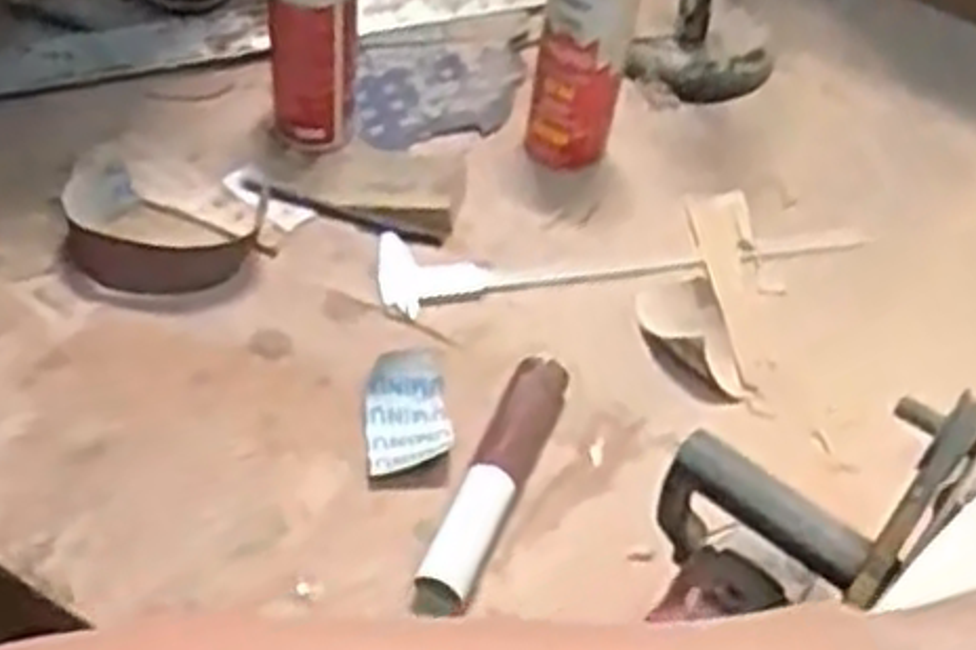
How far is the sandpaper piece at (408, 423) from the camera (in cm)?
91.7
